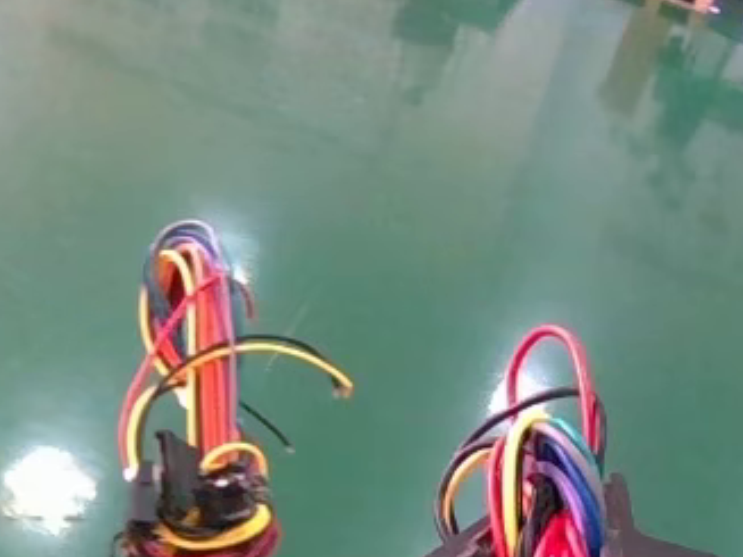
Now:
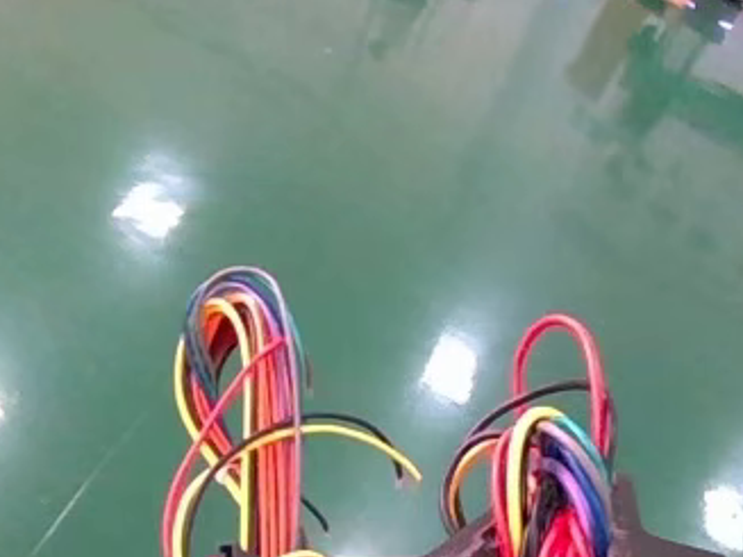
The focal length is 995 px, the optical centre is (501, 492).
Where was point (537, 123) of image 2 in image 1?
[571, 145]
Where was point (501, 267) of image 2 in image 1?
[546, 285]
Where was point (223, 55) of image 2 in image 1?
[263, 119]
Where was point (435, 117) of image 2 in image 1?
[470, 151]
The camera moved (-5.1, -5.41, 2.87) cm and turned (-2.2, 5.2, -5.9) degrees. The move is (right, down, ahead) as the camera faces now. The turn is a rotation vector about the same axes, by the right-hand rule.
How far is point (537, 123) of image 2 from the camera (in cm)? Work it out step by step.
Same point in image 1: (571, 145)
Lens distortion: small
Without the rotation = (571, 145) rotated by (2.2, -5.2, 5.9) degrees = (519, 108)
Shift in x = 519 - 537 = -18 px
Pixels from centre = 519 - 501 = 18 px
Depth = (focal length * move right - pixels from centre * move ahead) / shift = (995 * (-5.1) - 18 * 2.87) / (-18) = (-5074.5 - 51.66) / (-18) = -5126.16 / (-18) = 284.8 cm
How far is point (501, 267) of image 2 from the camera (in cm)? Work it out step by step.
Same point in image 1: (546, 285)
Lens distortion: small
Without the rotation = (546, 285) rotated by (2.2, -5.2, 5.9) degrees = (479, 246)
Shift in x = 479 - 501 = -22 px
Pixels from centre = 479 - 501 = -22 px
Depth = (focal length * move right - pixels from centre * move ahead) / shift = (995 * (-5.1) - (-22) * 2.87) / (-22) = (-5074.5 - (-63.14)) / (-22) = -5011.36 / (-22) = 227.8 cm
